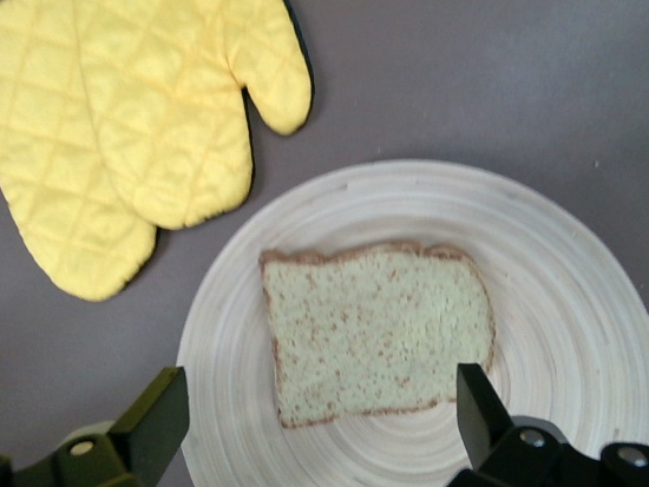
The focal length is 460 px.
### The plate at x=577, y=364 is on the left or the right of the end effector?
right

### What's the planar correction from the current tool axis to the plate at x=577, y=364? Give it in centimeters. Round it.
right by 15 cm, down by 5 cm

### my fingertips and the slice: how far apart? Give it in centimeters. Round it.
roughly 13 cm

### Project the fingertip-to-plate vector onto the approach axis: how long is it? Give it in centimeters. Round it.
roughly 12 cm

